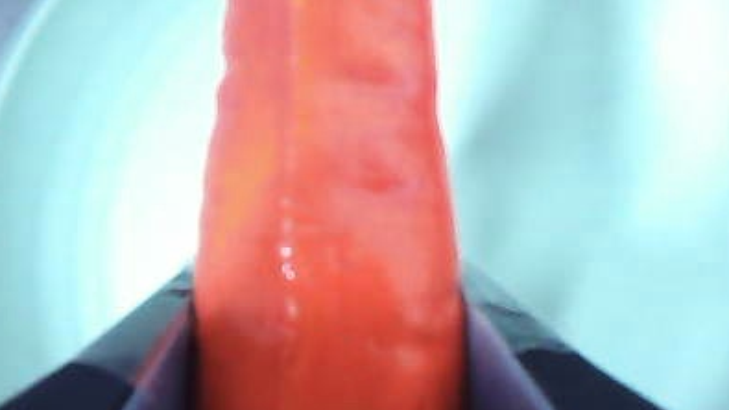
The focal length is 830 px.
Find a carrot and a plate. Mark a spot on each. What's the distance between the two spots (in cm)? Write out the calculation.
Carrot: at (327, 296), depth ~ 9.7 cm
Plate: at (672, 115), depth ~ 18.4 cm
Offset in the image plane ~ 7.9 cm
Depth offset = 18.4 - 9.7 = 8.7 cm
Total distance = sqrt(offset in the image plane**2 + depth offset**2) = sqrt(7.9**2 + 8.7**2) = 11.8 cm
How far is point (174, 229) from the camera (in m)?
0.208
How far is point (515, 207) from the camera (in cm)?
19.2
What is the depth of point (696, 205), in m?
0.180
